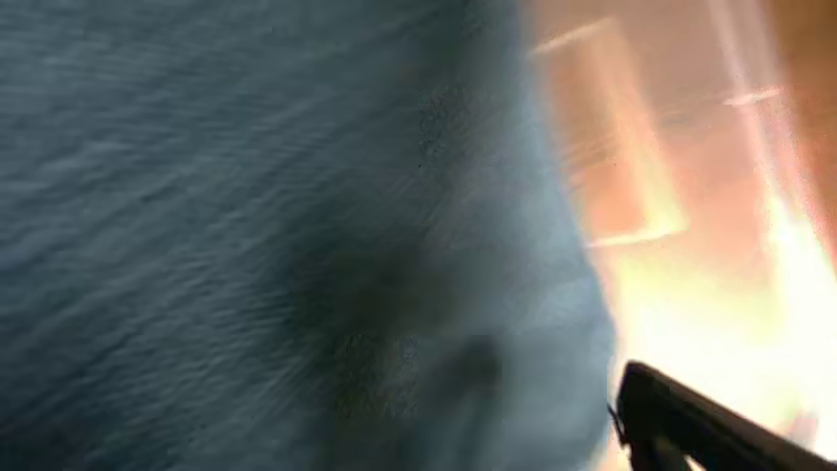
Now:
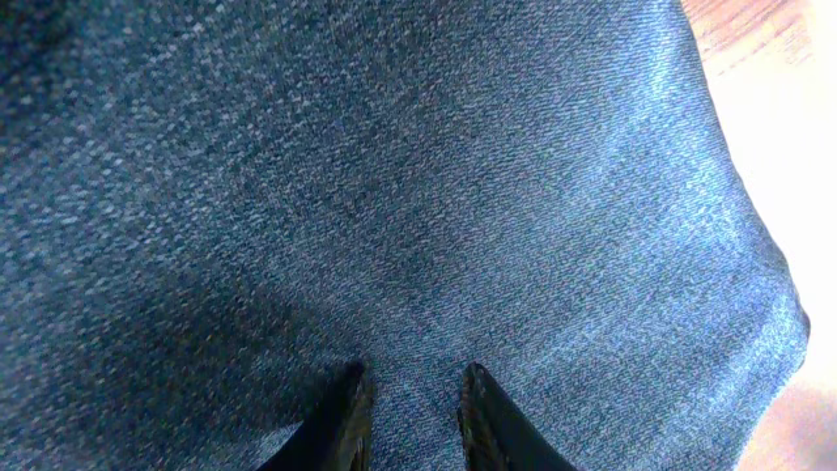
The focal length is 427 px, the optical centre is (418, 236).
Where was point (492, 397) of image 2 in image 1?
on the gripper
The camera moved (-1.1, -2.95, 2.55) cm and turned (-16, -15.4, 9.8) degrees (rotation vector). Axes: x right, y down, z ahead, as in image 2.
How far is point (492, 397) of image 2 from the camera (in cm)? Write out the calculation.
Match in image 1: it moves with the camera, so can't triangulate
Depth by eye ≈ 7.5 cm
